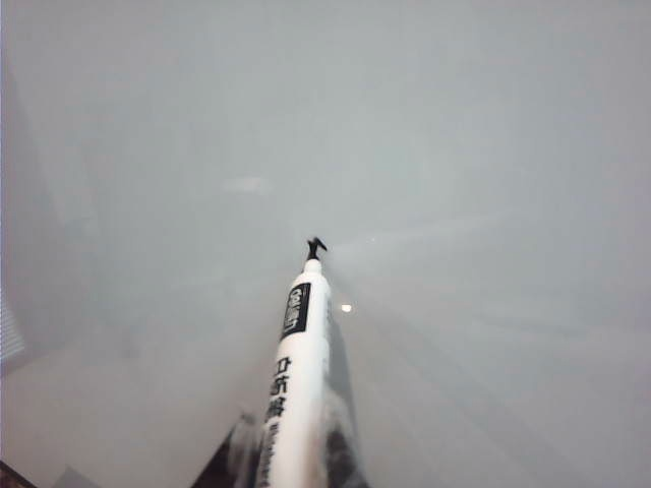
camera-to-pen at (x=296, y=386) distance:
10.3 centimeters
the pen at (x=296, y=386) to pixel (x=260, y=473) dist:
2.4 centimeters
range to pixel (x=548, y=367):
15.9 centimeters
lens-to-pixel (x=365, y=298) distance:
19.0 centimeters
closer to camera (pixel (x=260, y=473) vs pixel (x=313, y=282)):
pixel (x=260, y=473)
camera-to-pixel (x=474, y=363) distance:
17.1 centimeters
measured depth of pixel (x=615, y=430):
15.0 centimeters
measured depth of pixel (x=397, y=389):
19.0 centimeters
